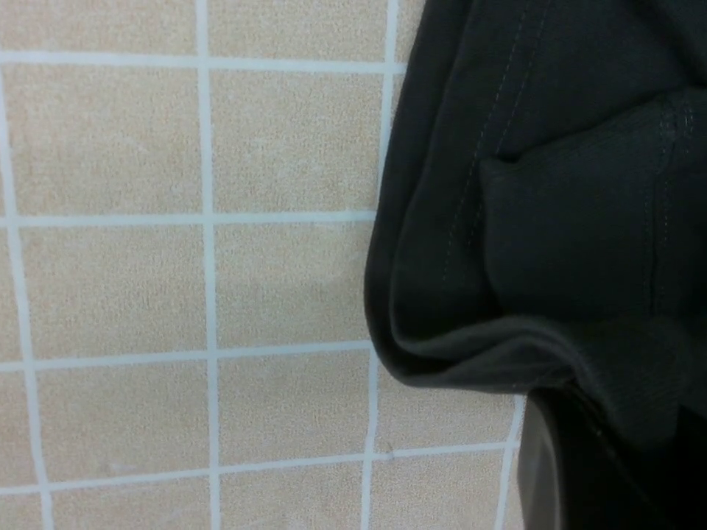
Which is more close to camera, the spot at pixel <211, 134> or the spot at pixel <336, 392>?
spot at pixel <211, 134>
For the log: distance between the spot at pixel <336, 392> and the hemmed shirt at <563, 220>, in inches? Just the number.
3.3
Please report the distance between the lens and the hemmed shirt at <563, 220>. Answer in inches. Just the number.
7.6
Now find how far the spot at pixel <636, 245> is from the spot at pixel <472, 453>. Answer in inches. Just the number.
3.3
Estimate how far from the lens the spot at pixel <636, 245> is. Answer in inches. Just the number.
7.9
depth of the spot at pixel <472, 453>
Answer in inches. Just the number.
8.6
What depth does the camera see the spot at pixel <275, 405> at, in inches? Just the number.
7.7
